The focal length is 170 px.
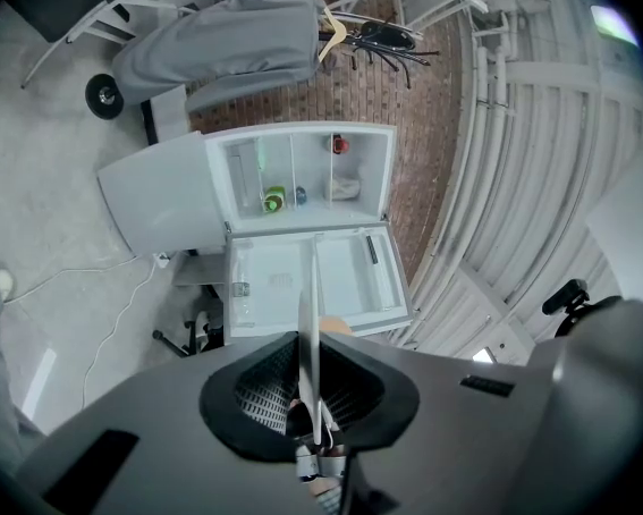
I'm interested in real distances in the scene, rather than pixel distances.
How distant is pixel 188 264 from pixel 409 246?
6.998 ft

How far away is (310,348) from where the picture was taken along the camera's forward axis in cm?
9.2

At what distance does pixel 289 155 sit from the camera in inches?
37.96

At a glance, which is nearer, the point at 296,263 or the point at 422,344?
the point at 296,263

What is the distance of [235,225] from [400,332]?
2.643 m

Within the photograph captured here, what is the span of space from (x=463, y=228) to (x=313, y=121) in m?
1.571

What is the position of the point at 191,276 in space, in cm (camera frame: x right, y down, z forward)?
(-98.4, 15.5, 109.2)

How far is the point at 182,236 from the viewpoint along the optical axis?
65.6 cm

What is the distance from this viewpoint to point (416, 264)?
198.5 centimetres

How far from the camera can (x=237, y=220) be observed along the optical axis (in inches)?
31.90

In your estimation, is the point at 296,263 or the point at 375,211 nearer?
the point at 296,263

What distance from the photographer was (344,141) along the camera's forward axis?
2.306 ft

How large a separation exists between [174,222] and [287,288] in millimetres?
599

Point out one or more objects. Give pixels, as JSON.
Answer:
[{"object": "egg", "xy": [337, 324]}, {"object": "plate", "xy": [310, 322]}]

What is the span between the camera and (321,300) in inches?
25.87

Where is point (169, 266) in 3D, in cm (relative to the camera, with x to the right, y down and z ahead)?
(-112.5, 7.8, 100.2)

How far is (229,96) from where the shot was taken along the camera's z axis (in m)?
0.484
